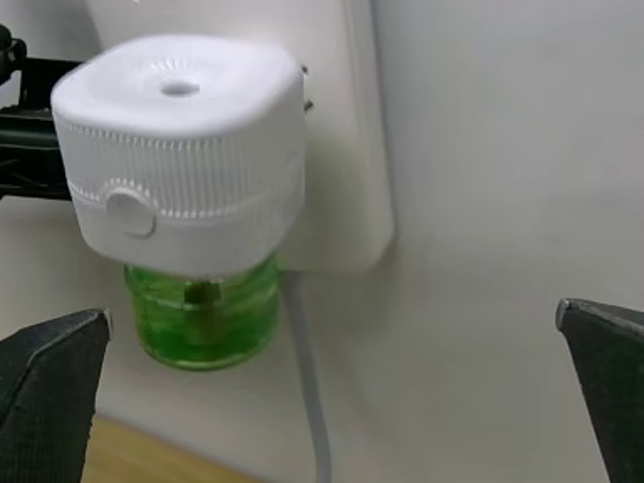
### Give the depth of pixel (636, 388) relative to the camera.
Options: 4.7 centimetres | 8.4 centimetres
8.4 centimetres

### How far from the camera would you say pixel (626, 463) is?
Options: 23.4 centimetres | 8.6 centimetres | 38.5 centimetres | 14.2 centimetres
8.6 centimetres

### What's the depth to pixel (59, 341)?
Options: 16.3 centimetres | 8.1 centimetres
8.1 centimetres

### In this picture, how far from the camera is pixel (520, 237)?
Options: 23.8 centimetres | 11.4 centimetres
23.8 centimetres

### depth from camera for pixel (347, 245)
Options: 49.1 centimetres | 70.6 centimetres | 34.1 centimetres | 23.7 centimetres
23.7 centimetres

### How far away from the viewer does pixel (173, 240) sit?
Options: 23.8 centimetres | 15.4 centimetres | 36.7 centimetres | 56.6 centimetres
15.4 centimetres

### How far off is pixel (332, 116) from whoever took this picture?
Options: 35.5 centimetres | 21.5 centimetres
21.5 centimetres

